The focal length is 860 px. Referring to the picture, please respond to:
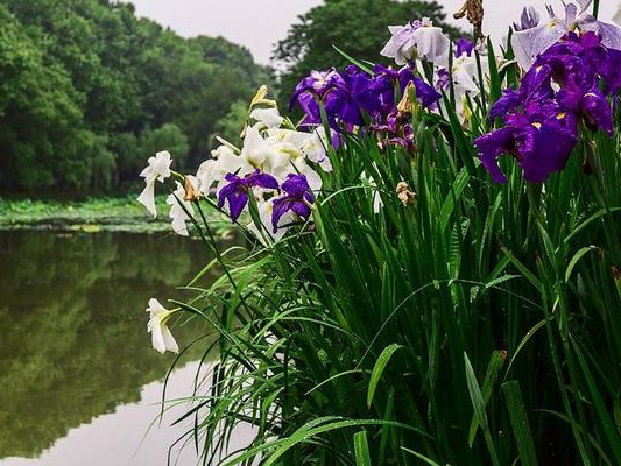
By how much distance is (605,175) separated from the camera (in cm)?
135

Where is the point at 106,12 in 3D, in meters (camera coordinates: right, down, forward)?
(-12.38, -13.41, 52.00)

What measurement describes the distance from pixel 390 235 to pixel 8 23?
3383cm

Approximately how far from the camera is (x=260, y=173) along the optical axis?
6.13 feet

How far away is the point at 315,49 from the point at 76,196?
12.6 metres

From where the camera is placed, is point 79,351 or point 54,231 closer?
point 79,351

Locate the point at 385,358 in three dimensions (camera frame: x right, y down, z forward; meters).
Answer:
(0.12, 0.20, 1.34)

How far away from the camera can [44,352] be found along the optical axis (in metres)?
4.54

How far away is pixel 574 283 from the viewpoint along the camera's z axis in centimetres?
148

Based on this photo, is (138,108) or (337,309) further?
(138,108)

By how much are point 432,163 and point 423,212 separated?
34cm

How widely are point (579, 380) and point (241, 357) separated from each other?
2.76 feet

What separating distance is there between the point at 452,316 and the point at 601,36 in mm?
477

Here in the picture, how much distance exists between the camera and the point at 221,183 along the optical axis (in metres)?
2.03

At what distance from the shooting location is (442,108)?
2008 millimetres

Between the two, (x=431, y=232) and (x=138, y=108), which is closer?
(x=431, y=232)

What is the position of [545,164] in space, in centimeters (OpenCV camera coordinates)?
(31, -9, 113)

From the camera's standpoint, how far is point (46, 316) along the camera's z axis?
5.68 metres

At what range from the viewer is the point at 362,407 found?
5.18ft

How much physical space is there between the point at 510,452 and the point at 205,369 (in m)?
2.96

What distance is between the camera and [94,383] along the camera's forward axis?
12.7 ft

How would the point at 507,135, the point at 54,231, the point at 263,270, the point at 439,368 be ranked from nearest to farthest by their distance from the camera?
the point at 507,135 → the point at 439,368 → the point at 263,270 → the point at 54,231

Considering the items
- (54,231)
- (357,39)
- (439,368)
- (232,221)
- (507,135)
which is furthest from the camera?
(357,39)
